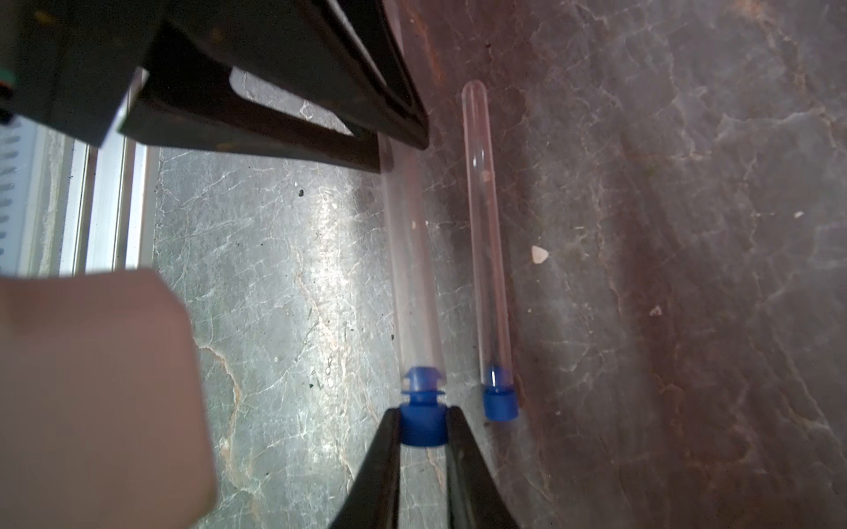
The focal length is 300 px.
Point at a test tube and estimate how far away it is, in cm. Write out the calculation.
Location: (489, 283)
Opposite edges: (468, 82), (502, 420)
Apparent size = sqrt((502 - 468)^2 + (420 - 82)^2) = 340 px
Real size ≈ 16.7 cm
Distance from the camera = focal length * real size / apparent size = 300 * 16.7 / 340 = 14.7 cm
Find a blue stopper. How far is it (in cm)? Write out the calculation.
Location: (421, 412)
Opposite edges: (399, 407), (446, 406)
Apparent size = sqrt((446 - 399)^2 + (407 - 406)^2) = 47 px
Real size ≈ 1.4 cm
Distance from the camera = focal length * real size / apparent size = 300 * 1.4 / 47 = 8.9 cm
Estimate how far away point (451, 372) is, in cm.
15.4
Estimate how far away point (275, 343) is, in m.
0.169
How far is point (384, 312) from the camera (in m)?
0.163
